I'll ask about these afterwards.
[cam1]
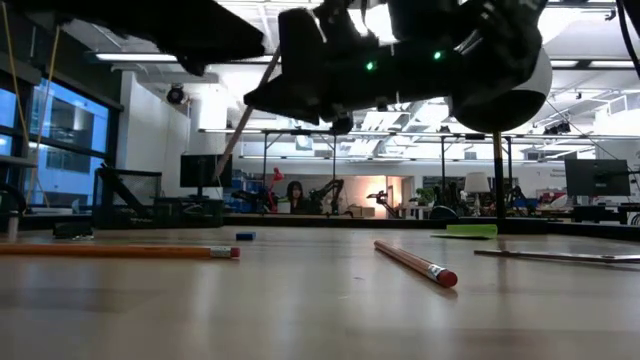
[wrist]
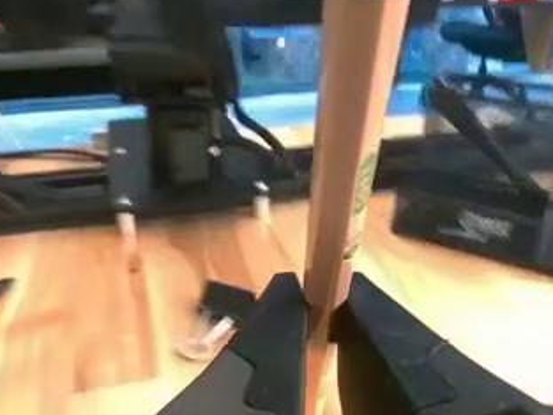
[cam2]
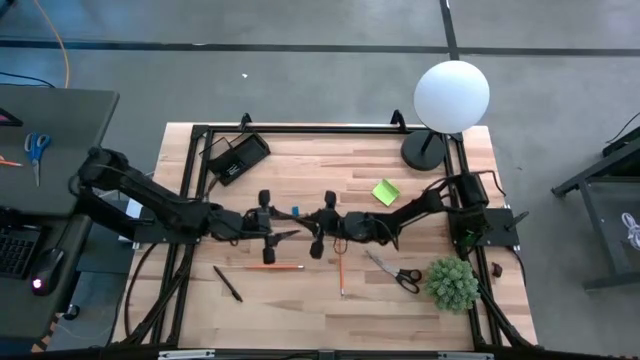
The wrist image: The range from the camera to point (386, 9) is 6.1 centimetres.
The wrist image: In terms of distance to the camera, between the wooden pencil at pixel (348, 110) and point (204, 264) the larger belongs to point (204, 264).
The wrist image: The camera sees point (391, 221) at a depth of 43.2 centimetres.
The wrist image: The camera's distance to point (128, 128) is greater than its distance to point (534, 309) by 20.6 centimetres.
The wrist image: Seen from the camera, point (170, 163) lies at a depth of 44.5 centimetres.
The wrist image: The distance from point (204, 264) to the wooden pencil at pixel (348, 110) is 33.1 centimetres.
